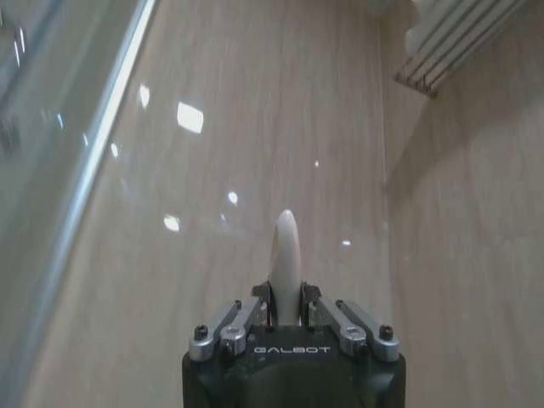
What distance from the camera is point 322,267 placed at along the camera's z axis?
2.997ft

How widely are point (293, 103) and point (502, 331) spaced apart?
81.7 centimetres

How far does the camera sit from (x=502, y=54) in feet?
2.33

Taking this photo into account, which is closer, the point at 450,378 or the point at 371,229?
the point at 450,378

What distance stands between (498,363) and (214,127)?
3.007 ft

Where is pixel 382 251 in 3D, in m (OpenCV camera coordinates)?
(0.391, 0.118, 1.018)

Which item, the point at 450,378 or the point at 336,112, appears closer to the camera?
the point at 450,378

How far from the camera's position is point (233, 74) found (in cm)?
99.3

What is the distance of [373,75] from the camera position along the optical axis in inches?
46.71

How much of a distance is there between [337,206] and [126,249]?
2.242ft

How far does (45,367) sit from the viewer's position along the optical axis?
1.879ft

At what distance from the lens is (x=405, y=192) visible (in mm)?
1043

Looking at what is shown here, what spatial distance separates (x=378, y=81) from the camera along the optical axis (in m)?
1.19

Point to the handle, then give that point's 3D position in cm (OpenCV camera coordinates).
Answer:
[286,255], at (0.7, 2.6, 20.1)

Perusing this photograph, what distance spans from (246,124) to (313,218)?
338 millimetres

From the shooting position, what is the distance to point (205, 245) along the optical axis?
0.79 m

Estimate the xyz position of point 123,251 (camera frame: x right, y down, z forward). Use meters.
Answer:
(-0.389, 0.082, 0.706)
